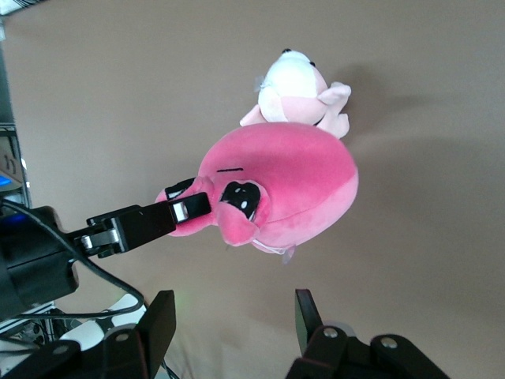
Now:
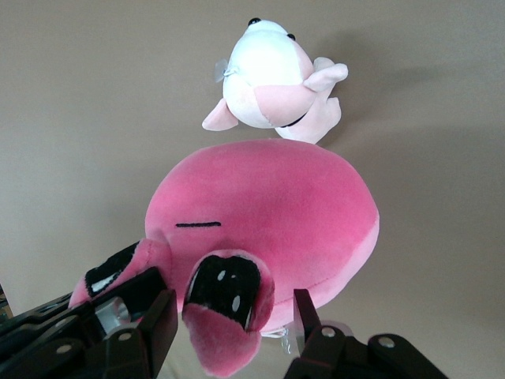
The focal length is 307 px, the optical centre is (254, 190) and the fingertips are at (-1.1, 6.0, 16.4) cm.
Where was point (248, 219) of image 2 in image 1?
[260, 166]
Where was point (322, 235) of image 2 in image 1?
[306, 179]
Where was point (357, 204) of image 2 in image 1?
[336, 164]
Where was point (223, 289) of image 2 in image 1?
[237, 196]
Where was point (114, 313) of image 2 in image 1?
[182, 209]
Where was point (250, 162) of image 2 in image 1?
[266, 134]
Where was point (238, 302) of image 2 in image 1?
[245, 204]
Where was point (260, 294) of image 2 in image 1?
[260, 204]
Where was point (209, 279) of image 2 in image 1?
[230, 191]
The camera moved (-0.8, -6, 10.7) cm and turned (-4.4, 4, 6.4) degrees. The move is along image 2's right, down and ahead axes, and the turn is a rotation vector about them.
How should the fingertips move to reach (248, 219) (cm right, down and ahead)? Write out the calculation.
Same point in image 1: (260, 166)
Lens distortion: small
With the camera's turn undone = (260, 166) rotated by (4.4, -4, -6.4) degrees = (234, 143)
Shift in y = 143 - 219 = -76 px
Pixels from centre = 143 - 190 = -47 px
Depth = (focal length × move down - pixels from centre × move ahead) / shift = (307 × (-6) - (-47) × 10.7) / (-76) = (-1842 - (-502.9)) / (-76) = -1339.1 / (-76) = 17.6 cm
Right of the camera = (x - centre x) × depth / focal length = (248 - 254) × 17.6 / 307 = -0.3 cm
Down from the camera = (y - centre y) × depth / focal length = (219 - 190) × 17.6 / 307 = 1.7 cm
Offset = (right, down, depth) - fingertips = (-0.3, 1.7, 17.6) - (-1.1, 6.0, 16.4) = (0.8, -4.3, 1.2) cm
Between the fingers? no
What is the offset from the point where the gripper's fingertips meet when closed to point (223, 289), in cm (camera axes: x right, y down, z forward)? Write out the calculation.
Same point in image 1: (237, 196)
Lens distortion: small
With the camera's turn undone = (237, 196) rotated by (4.4, -4, -6.4) degrees = (215, 175)
Shift in y = 175 - 289 = -114 px
Pixels from centre = 175 - 190 = -15 px
Depth = (focal length × move down - pixels from centre × move ahead) / shift = (307 × (-6) - (-15) × 10.7) / (-114) = (-1842 - (-160.5)) / (-114) = -1681.5 / (-114) = 14.8 cm
Right of the camera = (x - centre x) × depth / focal length = (223 - 254) × 14.8 / 307 = -1.5 cm
Down from the camera = (y - centre y) × depth / focal length = (289 - 190) × 14.8 / 307 = 4.8 cm
Offset = (right, down, depth) - fingertips = (-1.5, 4.8, 14.8) - (-1.1, 6.0, 16.4) = (-0.4, -1.2, -1.6) cm
Between the fingers? maybe
